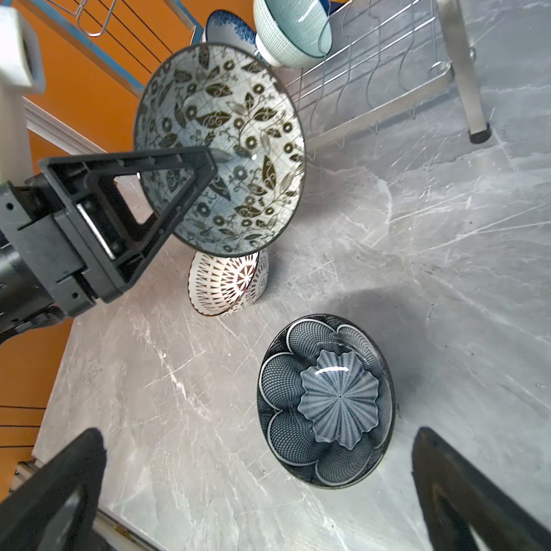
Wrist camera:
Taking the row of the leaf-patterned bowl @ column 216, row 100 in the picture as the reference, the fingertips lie below it.
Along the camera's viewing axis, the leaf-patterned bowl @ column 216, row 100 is 21 cm out.
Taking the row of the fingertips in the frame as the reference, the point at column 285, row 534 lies below it.
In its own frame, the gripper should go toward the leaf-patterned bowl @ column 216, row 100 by 3 cm left and 9 cm up.
